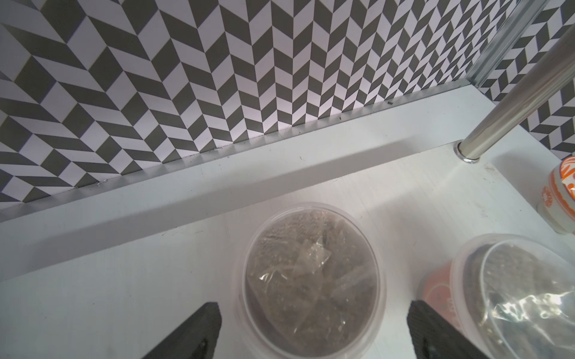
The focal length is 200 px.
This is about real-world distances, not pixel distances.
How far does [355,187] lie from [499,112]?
160mm

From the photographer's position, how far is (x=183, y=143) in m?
0.269

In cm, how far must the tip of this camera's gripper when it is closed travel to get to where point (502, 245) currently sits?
12.8

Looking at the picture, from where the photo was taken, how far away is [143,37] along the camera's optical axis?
0.581 feet

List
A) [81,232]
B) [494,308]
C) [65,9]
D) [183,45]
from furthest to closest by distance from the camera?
[81,232], [183,45], [65,9], [494,308]

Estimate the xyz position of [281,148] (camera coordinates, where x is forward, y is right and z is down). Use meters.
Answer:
(0.313, -0.033, -0.062)

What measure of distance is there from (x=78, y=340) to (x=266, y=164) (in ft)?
0.748

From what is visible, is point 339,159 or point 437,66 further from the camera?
point 437,66

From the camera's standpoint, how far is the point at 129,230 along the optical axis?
23.7cm

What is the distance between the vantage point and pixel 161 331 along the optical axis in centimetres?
13.2

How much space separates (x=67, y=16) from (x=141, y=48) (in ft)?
0.139

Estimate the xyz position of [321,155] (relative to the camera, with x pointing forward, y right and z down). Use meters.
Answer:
(0.313, 0.029, -0.051)

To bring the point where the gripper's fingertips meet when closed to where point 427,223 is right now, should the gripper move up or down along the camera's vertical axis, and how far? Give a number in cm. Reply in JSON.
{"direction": "up", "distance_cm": 2.2}

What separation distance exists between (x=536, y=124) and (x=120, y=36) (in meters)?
0.672

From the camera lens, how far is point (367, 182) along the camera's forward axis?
0.211 meters

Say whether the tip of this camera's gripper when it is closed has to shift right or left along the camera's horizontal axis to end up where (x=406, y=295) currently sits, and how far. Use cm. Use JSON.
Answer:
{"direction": "right", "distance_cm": 7.9}

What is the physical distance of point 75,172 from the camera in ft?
0.775

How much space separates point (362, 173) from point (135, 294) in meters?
0.215

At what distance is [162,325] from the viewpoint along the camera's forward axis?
0.436 feet

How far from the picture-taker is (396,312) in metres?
0.149

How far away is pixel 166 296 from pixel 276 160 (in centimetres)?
20.4

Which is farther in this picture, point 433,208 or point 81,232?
point 81,232

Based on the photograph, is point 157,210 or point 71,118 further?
point 157,210

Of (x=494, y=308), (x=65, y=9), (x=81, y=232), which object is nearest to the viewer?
(x=494, y=308)

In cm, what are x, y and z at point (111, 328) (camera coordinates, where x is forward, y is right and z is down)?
(13.0, -12.5, 8.4)

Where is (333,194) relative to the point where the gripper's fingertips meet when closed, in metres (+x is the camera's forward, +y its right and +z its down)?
(0.105, 0.030, -0.047)

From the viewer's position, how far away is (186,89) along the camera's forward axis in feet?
0.738
